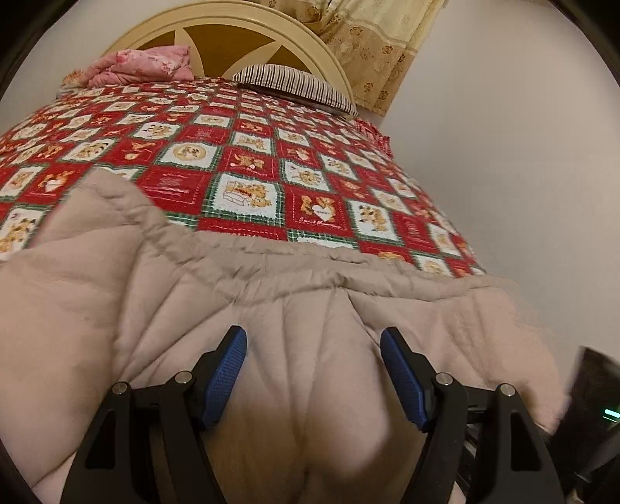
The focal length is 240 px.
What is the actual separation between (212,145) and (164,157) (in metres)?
0.092

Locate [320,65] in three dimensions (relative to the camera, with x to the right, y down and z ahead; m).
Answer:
(0.046, -1.185, 1.039)

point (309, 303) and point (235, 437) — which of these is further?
point (309, 303)

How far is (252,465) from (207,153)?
352 mm

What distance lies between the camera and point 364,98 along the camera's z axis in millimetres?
1252

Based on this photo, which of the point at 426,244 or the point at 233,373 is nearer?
the point at 233,373

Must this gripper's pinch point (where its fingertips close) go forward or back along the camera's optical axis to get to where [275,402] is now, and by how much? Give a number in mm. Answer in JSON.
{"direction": "back", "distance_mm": 38}

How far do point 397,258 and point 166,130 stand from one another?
433 mm

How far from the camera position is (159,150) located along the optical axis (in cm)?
25.6

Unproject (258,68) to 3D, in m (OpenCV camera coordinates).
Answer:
(-0.247, -0.897, 0.786)

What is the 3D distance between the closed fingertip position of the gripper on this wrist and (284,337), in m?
0.019

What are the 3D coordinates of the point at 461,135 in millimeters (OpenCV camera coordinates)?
(1029, -904, 1221)

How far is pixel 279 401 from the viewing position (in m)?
0.093

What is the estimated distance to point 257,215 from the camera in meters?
0.241

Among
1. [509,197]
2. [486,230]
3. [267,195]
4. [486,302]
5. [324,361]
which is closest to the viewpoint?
[324,361]

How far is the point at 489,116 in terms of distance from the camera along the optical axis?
0.983 meters

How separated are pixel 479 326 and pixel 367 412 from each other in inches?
5.80

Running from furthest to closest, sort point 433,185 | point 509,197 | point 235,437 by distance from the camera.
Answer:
point 433,185, point 509,197, point 235,437

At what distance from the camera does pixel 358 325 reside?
5.22 inches

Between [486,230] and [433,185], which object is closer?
[486,230]

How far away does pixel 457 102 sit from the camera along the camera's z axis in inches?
46.74

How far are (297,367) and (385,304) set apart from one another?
0.252ft

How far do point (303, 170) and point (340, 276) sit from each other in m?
0.275

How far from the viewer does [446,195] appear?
139.9 cm

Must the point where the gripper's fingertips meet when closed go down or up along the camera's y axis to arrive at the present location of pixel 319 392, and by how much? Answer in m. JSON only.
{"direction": "down", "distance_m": 0.021}

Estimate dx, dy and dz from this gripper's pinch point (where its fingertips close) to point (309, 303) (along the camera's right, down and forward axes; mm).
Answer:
(-1, -13, 5)

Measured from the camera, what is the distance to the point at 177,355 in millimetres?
97
